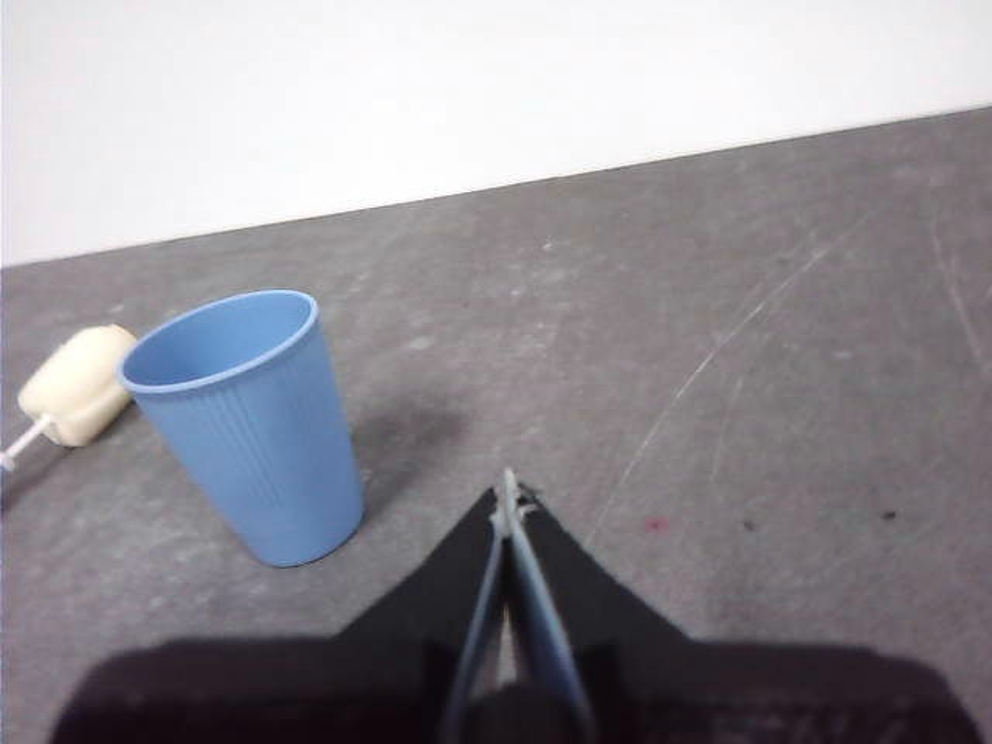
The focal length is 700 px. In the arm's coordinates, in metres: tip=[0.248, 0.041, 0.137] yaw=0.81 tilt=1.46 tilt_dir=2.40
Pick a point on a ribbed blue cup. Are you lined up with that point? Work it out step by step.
Ribbed blue cup: pixel (233, 380)
Where the gripper would land if lowered vertically: below the picture
Offset right in the picture: about -0.106 m
Offset up in the picture: about 0.120 m
Picture right, in the arm's axes = (cos(yaw), sin(yaw)) = (cos(0.81), sin(0.81)) = (0.689, 0.724)
Picture up, in the arm's axes = (-sin(yaw), cos(yaw)) = (-0.724, 0.689)
Move = offset right * picture right + offset up * picture up = -0.106 * (0.689, 0.724) + 0.120 * (-0.724, 0.689) = (-0.160, 0.006) m
Target = tip + move = (0.248, 0.041) + (-0.160, 0.006) = (0.088, 0.047) m
Length of the move = sqrt((-0.160)^2 + 0.006^2) = 0.160 m
Lined up (within 0.02 m)? 0.160 >= 0.02, so no
